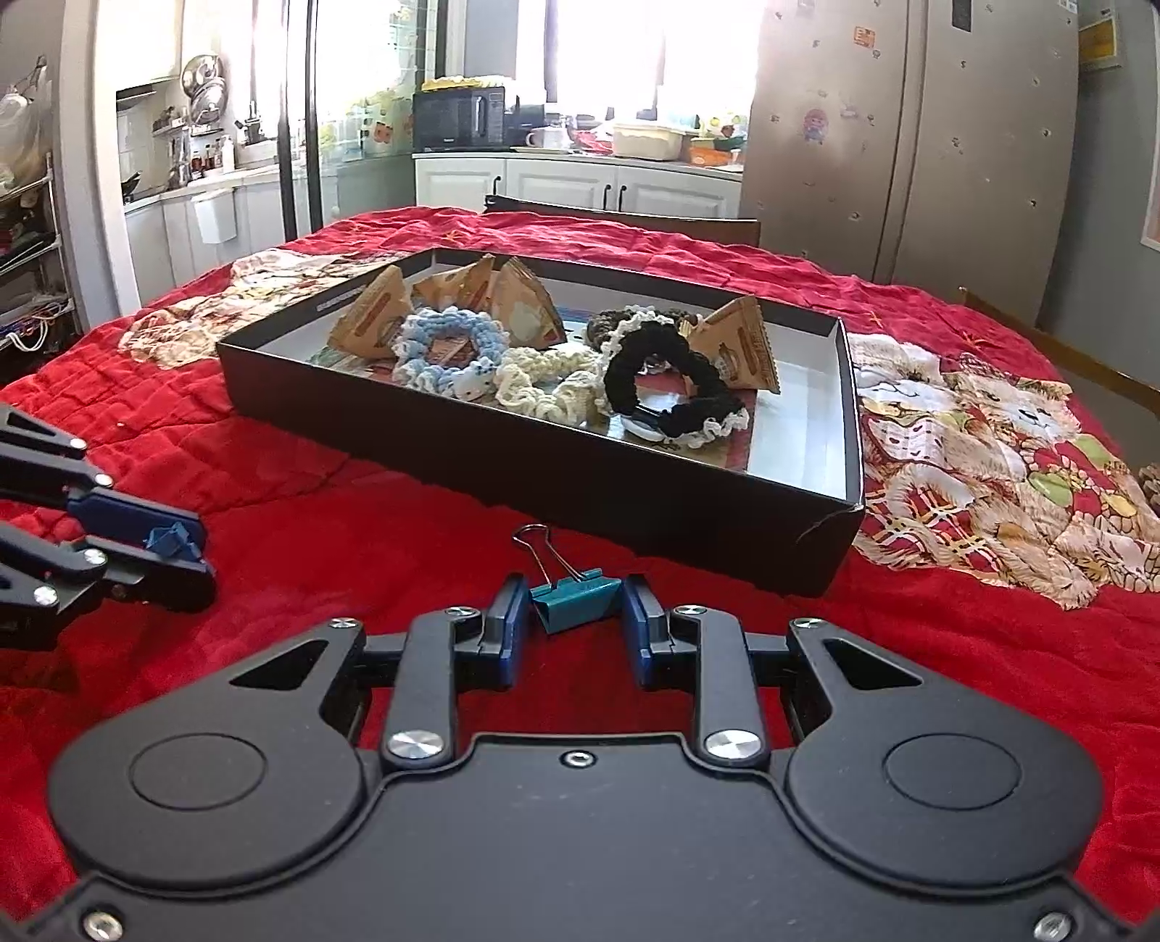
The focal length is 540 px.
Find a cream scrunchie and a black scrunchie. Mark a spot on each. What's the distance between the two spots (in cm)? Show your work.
Cream scrunchie: pixel (525, 367), depth: about 26.8 cm
Black scrunchie: pixel (658, 341), depth: about 24.5 cm
Offset in the image plane: about 6.4 cm
Depth offset = 26.8 - 24.5 = 2.3 cm
Total distance = sqrt(offset in the image plane^2 + depth offset^2) = sqrt(6.4^2 + 2.3^2) = 6.8 cm
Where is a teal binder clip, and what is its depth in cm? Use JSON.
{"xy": [586, 596], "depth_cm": 14.9}
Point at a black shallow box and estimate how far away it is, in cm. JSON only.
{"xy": [775, 521], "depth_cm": 16.5}
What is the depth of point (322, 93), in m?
1.52
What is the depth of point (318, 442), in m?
0.24
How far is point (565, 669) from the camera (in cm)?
15.1
